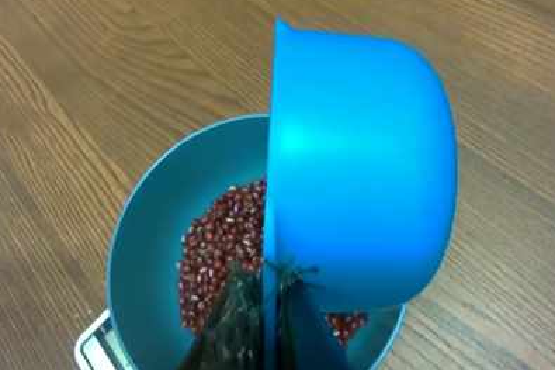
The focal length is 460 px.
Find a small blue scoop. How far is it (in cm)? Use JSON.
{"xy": [360, 206], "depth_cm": 10.0}
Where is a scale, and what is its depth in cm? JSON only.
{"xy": [101, 360], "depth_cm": 31.5}
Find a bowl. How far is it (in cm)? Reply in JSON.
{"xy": [217, 159], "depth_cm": 31.0}
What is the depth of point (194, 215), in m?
0.320
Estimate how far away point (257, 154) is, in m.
0.313
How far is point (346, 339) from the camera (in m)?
0.268
